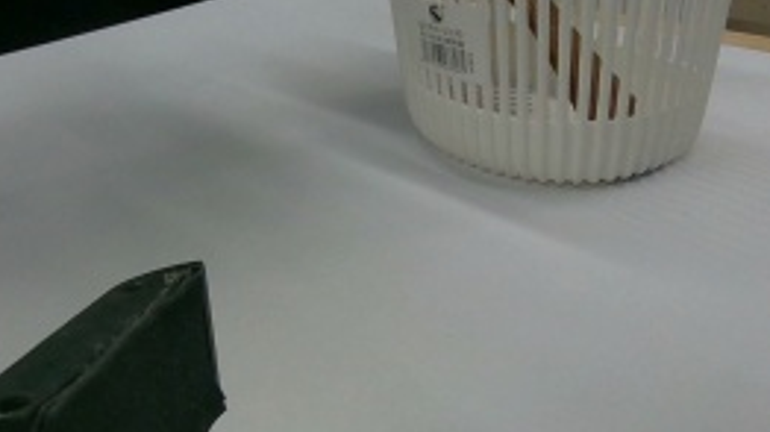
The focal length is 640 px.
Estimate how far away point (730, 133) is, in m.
0.306
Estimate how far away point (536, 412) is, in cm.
17.6
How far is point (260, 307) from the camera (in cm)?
22.0
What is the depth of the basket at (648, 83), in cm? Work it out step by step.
True size ~ 13.6 cm
Opposite edges: (395, 39), (718, 39)
Apparent size = 718 - 395 = 323 px
Distance = focal length * true size / apparent size = 640 * 13.6 / 323 = 26.9 cm
